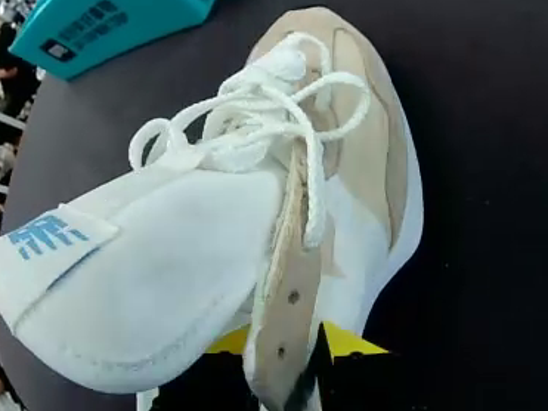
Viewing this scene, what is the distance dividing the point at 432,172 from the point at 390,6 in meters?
0.139

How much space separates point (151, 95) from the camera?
11.61 inches

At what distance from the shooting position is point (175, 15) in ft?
0.904

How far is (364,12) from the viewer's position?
20.3cm

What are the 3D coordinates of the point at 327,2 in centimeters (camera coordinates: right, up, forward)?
(4.3, 17.3, 22.1)

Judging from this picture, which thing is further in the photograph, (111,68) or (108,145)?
(111,68)

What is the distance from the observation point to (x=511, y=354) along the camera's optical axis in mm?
120

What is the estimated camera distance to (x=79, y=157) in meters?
0.347

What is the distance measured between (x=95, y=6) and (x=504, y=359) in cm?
47.2

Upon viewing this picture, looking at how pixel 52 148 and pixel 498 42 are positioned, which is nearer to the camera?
pixel 498 42

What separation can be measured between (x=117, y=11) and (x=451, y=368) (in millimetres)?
432

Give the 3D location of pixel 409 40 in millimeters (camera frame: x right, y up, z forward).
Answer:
(94, 117, 182)

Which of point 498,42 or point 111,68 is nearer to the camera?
point 498,42

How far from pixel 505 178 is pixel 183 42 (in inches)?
12.55

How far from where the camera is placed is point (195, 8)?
26.8 cm

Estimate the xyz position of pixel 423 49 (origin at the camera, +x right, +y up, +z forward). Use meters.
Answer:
(0.101, 0.108, 0.177)

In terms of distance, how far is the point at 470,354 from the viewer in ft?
0.432

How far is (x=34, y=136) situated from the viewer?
0.481 metres

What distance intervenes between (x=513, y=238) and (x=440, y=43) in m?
0.137

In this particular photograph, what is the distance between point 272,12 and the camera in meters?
0.244

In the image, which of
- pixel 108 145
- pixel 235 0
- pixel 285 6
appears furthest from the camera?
pixel 108 145

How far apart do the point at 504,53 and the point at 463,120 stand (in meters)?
0.067

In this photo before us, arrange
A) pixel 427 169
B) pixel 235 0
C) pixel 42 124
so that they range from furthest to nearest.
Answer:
pixel 42 124 → pixel 235 0 → pixel 427 169
